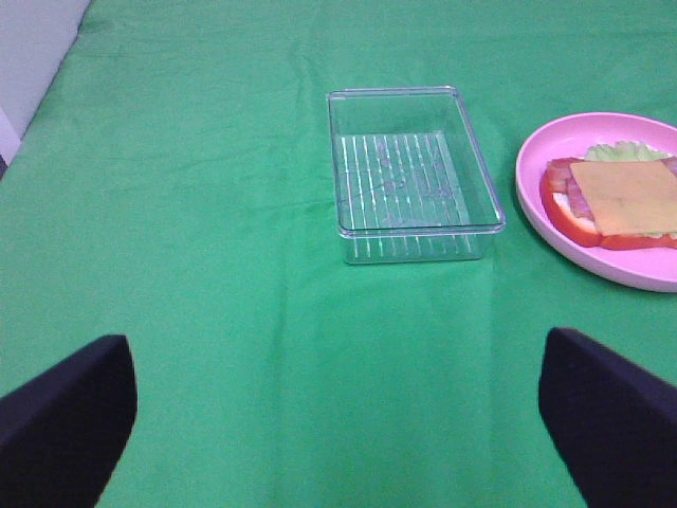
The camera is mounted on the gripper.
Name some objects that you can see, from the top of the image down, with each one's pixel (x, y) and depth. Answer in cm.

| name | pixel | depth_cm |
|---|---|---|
| clear plastic container | [413, 182] | 51.0 |
| sandwich | [622, 196] | 46.1 |
| pink plate | [651, 269] | 43.6 |

